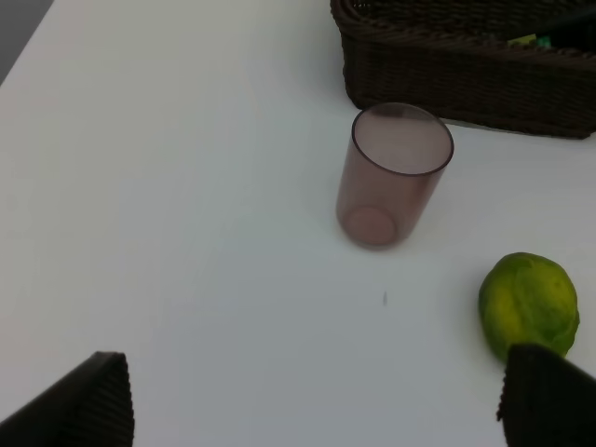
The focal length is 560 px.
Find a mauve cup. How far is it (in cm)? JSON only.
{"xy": [391, 177], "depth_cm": 35.5}
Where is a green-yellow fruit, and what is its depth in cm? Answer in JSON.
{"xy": [528, 303], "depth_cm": 36.0}
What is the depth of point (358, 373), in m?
0.374
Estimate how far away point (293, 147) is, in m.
0.490
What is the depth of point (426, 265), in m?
0.432
